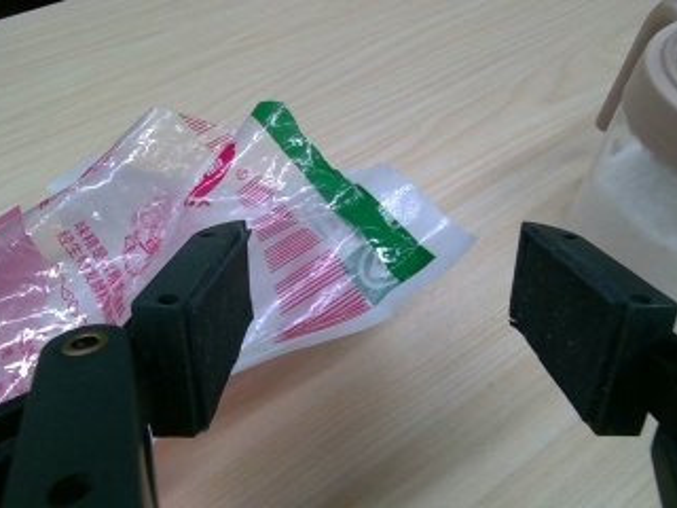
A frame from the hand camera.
Is distance camera to the surface at (432, 354) smaller than 4.1 in?
no
How far would I have to move to get from the surface at (94, 96) to the surface at (546, 255) in a straight line (inches)? Leave out the unit.
12.5
Is the surface at (94, 96) further back in the scene than the surface at (223, 428)?
yes
